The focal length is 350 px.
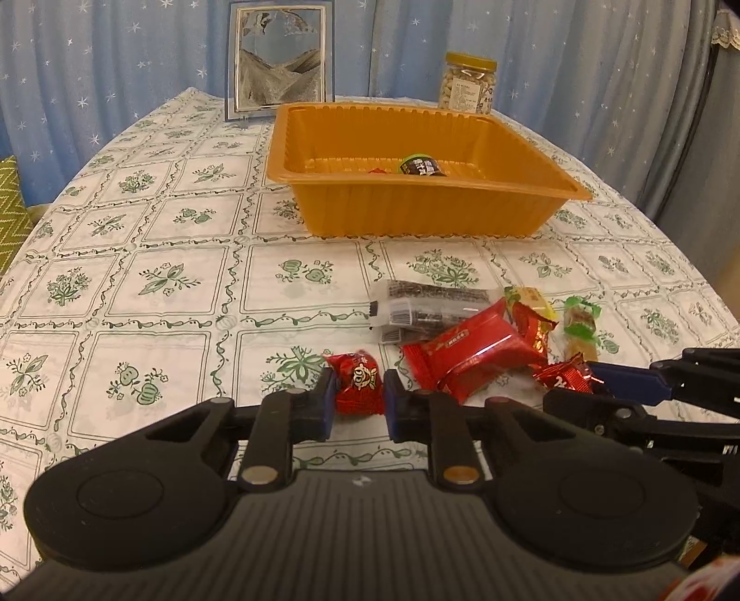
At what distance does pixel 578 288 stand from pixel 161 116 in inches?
27.90

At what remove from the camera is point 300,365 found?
18.4cm

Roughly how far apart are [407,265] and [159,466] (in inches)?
8.63

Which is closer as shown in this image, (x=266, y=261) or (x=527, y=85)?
(x=266, y=261)

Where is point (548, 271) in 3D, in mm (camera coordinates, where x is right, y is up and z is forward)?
(160, 19, 265)

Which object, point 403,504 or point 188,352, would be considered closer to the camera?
point 403,504

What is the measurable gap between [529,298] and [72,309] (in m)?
0.332

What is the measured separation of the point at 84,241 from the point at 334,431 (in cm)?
28.9

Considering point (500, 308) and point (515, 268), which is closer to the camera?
point (500, 308)

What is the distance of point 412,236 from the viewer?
0.922 feet

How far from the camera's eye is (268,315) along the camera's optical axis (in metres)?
0.206

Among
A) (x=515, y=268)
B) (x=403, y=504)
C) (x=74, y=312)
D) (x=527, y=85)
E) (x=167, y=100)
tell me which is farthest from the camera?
(x=527, y=85)

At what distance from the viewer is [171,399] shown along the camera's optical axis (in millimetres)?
157

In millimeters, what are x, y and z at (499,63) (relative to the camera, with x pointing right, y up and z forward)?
(350, 581, 680)

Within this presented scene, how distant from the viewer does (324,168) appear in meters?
0.367

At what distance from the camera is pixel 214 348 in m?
0.185

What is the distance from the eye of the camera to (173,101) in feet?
1.873

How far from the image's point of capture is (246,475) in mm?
59

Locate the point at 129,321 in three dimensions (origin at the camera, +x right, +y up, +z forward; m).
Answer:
(-0.152, -0.019, 0.189)

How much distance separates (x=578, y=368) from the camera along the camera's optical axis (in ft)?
0.513

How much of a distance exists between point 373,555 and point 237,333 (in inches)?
6.75

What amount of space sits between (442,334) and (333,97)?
18.29 inches

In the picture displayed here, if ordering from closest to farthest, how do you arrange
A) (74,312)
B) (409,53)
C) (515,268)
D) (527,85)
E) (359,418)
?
1. (359,418)
2. (74,312)
3. (515,268)
4. (409,53)
5. (527,85)
